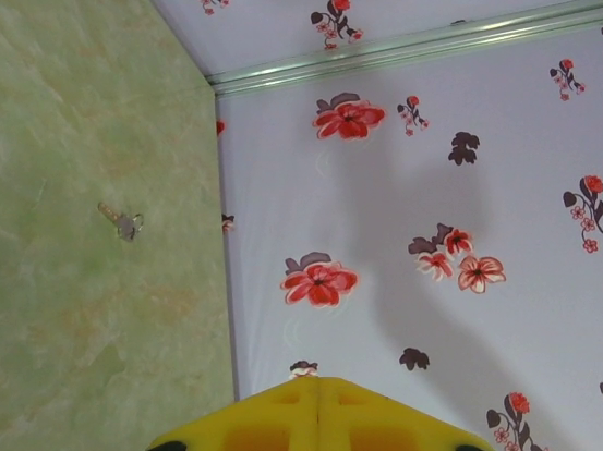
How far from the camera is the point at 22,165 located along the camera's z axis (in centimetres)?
29.2

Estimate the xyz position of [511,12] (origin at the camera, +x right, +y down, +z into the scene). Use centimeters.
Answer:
(33.6, -34.0, 67.8)

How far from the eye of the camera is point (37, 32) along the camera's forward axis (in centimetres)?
32.8

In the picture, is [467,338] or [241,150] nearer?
[467,338]

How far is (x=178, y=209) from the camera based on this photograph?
519 millimetres

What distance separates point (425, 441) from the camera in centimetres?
6.2

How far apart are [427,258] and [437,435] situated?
61.0cm

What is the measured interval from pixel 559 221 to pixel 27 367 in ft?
2.207

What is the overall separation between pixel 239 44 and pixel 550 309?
618mm

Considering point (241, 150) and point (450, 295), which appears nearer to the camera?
point (450, 295)

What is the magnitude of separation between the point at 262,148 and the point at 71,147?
41.5cm

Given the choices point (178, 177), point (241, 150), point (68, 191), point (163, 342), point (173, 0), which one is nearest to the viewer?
point (68, 191)

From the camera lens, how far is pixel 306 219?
27.36 inches

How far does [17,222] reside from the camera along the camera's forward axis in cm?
28.1

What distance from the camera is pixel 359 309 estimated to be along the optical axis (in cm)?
64.8

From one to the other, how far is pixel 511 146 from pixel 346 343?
0.402 metres

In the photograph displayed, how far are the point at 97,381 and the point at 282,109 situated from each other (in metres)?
0.541

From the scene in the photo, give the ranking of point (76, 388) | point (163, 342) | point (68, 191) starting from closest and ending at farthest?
point (76, 388) < point (68, 191) < point (163, 342)

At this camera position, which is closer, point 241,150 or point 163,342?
point 163,342

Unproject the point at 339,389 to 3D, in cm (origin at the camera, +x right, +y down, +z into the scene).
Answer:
(0.7, 3.0, 7.8)

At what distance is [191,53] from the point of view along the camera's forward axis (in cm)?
68.1

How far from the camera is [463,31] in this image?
27.32 inches

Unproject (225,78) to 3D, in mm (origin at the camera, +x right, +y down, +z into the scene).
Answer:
(-131, -252, 750)
